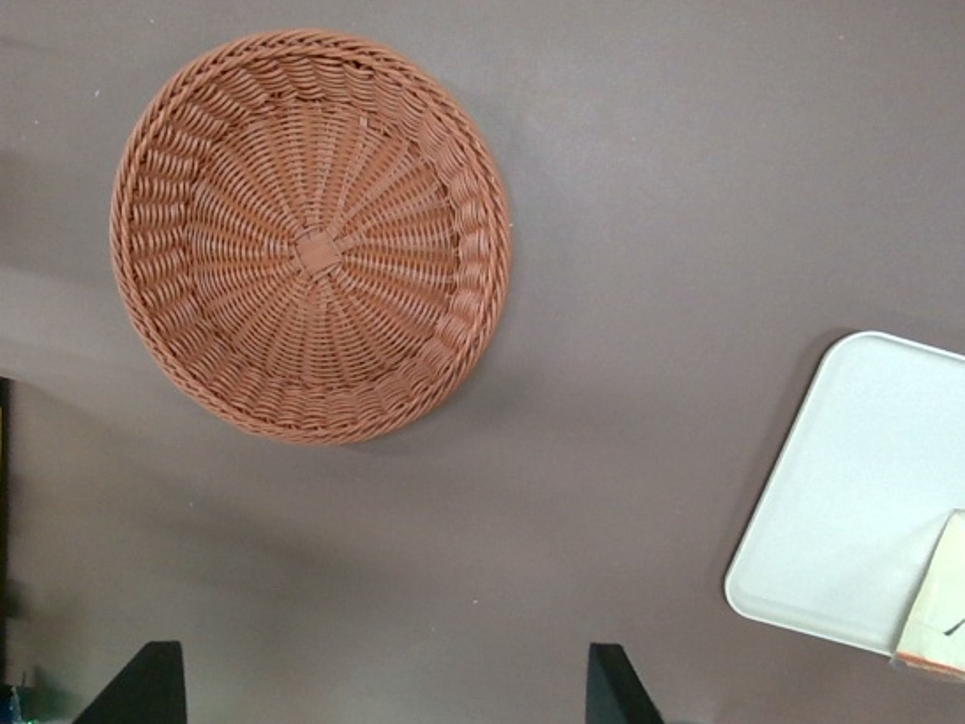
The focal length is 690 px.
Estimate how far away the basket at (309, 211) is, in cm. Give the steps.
Actual size ≈ 28.8 cm
Opposite edges: (112, 236), (508, 236)
Size in pixels = 508 − 112 = 396 px
Distance = focal length × actual size ÷ size in pixels = 690 × 28.8 ÷ 396 = 50.2 cm
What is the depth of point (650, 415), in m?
0.57
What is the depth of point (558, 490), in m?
0.59
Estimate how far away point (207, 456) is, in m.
0.60
